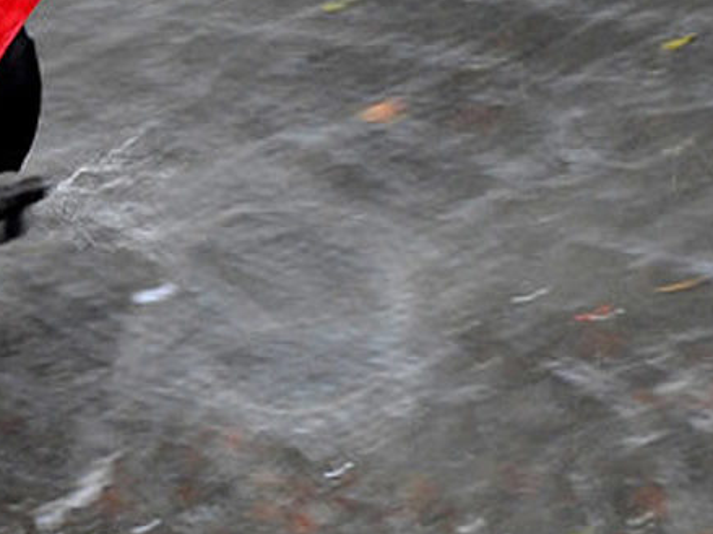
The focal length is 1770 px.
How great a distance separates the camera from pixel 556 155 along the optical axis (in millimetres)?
6147

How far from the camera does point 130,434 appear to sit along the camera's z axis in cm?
517

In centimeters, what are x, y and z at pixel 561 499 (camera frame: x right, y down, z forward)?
(54, 61, 473)

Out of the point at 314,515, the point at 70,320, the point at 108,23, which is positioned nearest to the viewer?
the point at 314,515

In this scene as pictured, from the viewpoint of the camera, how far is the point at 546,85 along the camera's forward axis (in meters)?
6.54

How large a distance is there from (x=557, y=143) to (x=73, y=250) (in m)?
1.72

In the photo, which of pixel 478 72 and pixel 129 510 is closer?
pixel 129 510

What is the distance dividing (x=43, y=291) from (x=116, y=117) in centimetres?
106

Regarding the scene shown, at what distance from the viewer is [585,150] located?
20.2ft

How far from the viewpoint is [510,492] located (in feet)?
15.7

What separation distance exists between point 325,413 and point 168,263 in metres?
0.99

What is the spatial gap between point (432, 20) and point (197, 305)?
197 cm

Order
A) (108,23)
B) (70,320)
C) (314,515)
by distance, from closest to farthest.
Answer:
(314,515)
(70,320)
(108,23)

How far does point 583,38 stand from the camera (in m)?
6.77

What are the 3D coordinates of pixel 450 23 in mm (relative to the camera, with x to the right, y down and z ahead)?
(375, -968, 7018)

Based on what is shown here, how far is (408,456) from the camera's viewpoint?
4959 millimetres

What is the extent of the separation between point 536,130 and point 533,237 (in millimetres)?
662

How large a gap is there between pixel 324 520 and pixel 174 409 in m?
0.68

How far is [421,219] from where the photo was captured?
592cm

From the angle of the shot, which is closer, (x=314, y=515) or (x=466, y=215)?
(x=314, y=515)

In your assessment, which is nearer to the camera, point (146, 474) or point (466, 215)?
point (146, 474)

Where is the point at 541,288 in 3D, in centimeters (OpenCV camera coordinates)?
(57, 6, 553)

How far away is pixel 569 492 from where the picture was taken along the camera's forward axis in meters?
4.75
